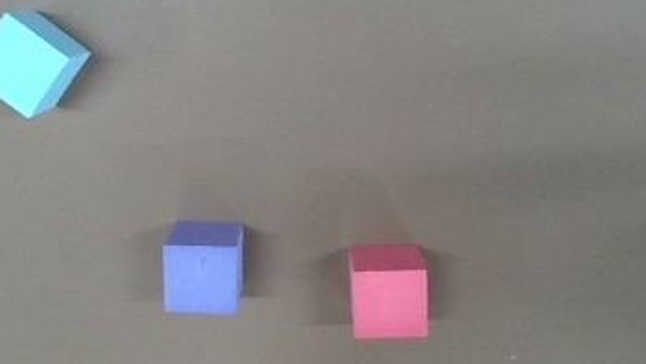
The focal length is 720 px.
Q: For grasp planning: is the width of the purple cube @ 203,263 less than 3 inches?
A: Yes.
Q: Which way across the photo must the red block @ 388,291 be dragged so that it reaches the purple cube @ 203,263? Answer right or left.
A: Left.
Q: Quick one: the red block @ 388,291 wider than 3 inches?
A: No.
